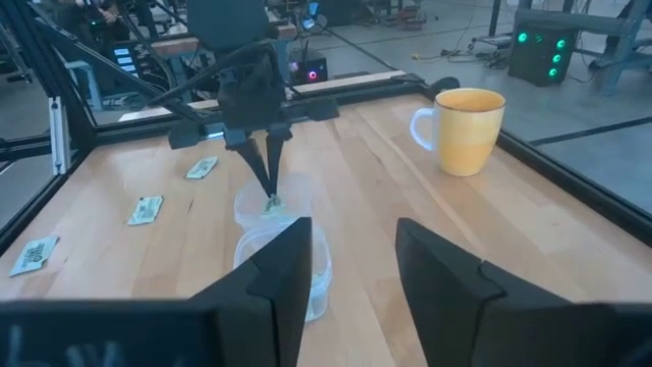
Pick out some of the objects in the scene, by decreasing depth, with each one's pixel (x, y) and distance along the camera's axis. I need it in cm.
black computer tower: [541, 53], 345.8 cm
black computer tower: [311, 65], 341.0 cm
green white packet: [146, 211], 47.4 cm
yellow mug: [468, 122], 41.8 cm
green white packet: [36, 252], 41.7 cm

